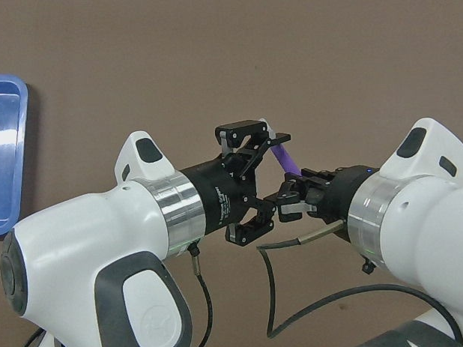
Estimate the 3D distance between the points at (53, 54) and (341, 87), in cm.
50.8
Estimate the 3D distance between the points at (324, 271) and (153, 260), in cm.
46.3
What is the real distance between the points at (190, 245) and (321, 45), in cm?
53.2
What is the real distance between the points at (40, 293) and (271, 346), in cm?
51.6
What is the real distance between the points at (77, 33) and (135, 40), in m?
0.104
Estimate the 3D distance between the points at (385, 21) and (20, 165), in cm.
67.9
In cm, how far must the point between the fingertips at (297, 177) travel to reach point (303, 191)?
5.3
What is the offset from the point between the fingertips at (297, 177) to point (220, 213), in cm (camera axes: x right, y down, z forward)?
-8.7, 3.5, -8.1
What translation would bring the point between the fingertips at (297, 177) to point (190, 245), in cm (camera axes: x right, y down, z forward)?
-11.6, 6.5, -10.5
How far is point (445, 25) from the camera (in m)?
0.927
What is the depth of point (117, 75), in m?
0.900
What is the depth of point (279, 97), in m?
0.899
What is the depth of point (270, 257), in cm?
85.9
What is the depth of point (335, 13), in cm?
92.5
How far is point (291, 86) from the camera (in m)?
0.902
